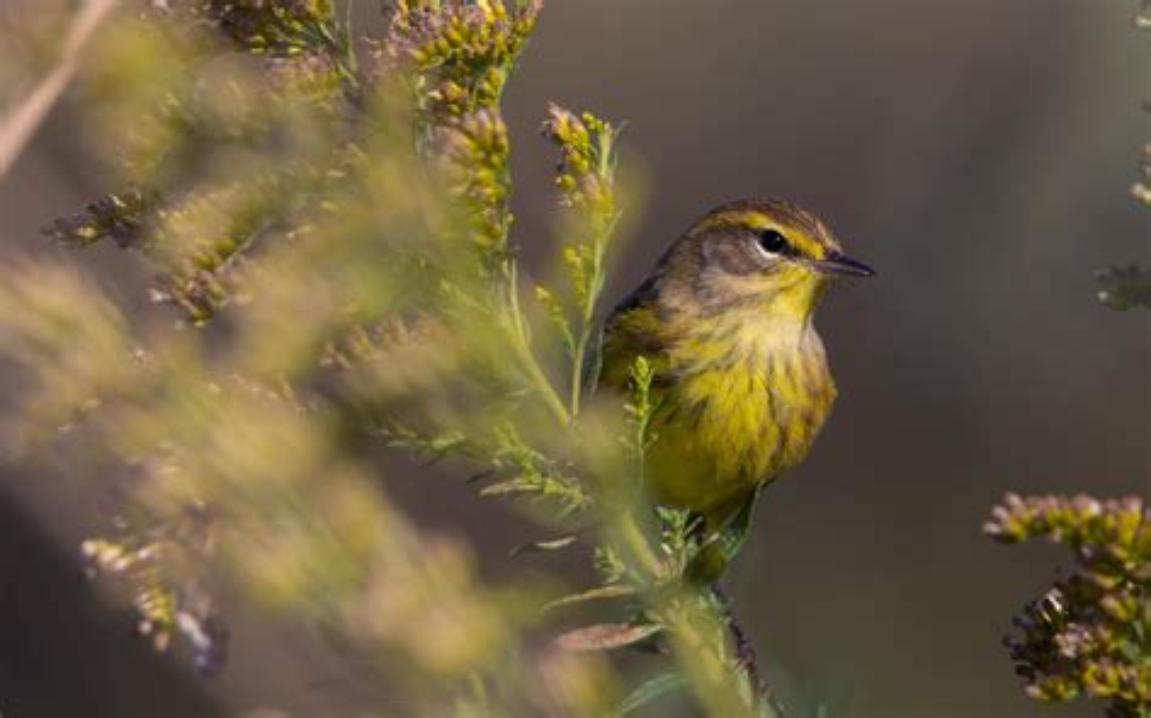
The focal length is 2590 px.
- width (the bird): 4.1cm
